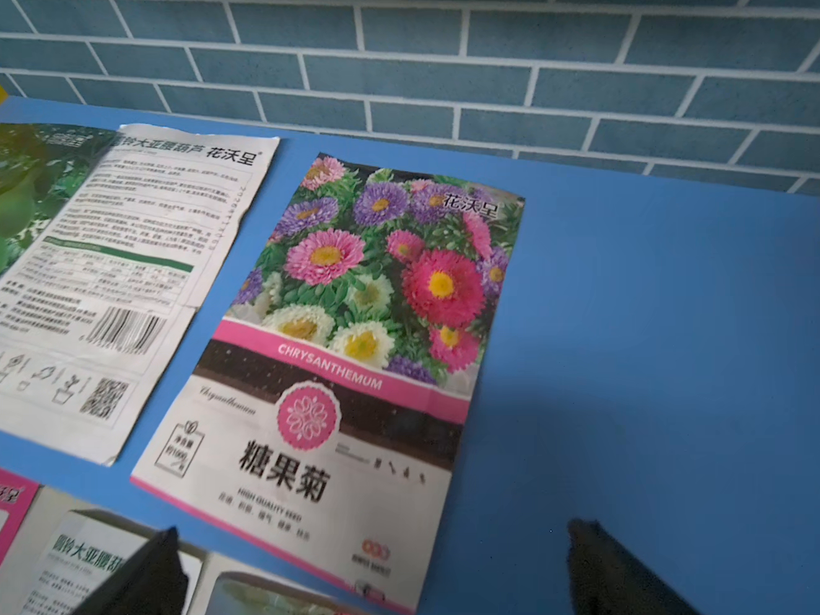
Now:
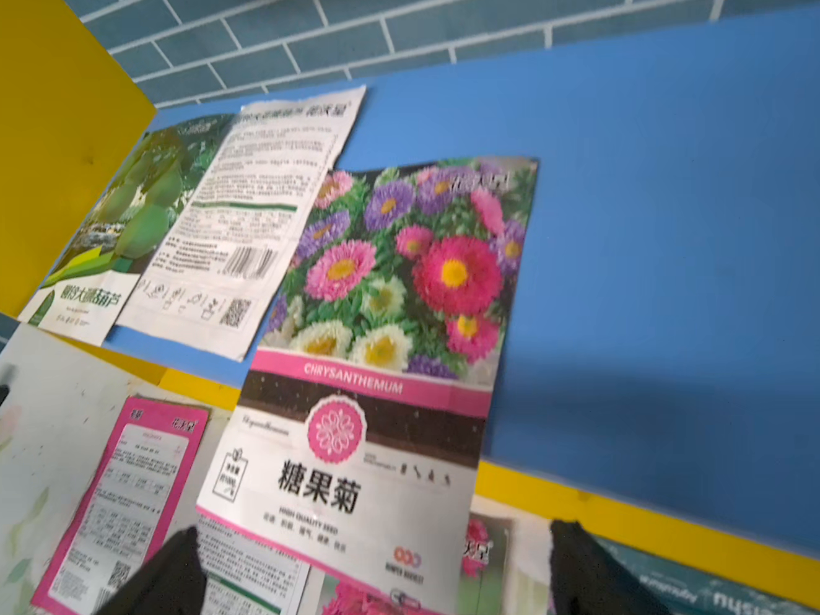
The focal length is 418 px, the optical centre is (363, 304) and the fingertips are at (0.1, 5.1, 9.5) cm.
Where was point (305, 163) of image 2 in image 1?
[205, 214]
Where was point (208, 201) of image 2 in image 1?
[70, 239]
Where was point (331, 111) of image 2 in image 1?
[237, 158]
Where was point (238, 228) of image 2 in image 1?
[111, 281]
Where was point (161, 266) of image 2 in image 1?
out of view
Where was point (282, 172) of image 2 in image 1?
[174, 220]
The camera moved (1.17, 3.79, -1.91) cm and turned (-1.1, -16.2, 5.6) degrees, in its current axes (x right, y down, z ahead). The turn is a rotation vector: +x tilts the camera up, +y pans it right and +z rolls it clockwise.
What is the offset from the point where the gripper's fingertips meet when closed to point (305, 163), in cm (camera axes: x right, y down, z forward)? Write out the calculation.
In image 1: (205, 214)
Lens distortion: small
Without the rotation = (205, 214) rotated by (1.1, 16.2, -5.6) degrees = (322, 221)
Shift in y = 221 - 163 = 58 px
Pixels from centre = 221 - 304 = -83 px
Depth = (focal length × move down - pixels from centre × move ahead) / shift = (418 × 3.79 - (-83) × (-1.91)) / 58 = (1584.22 - 158.53) / 58 = 1425.69 / 58 = 24.6 cm
Right of the camera ≈ -3.4 cm
Down from the camera ≈ -7.7 cm
From the fingertips = (right, down, depth) - fingertips = (-3.4, -7.7, 24.6) - (0.1, 5.1, 9.5) = (-3.5, -12.8, 15.1) cm
Between the fingers? no
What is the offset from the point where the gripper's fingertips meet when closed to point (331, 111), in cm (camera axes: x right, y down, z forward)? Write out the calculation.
In image 1: (237, 158)
Lens distortion: small, but non-square pixels can throw off triangulation
Depth by eye ≈ 26.4 cm
Right of the camera ≈ -2.1 cm
Down from the camera ≈ -11.4 cm
From the fingertips = (right, down, depth) - fingertips = (-2.1, -11.4, 26.4) - (0.1, 5.1, 9.5) = (-2.2, -16.5, 16.9) cm
Between the fingers? no
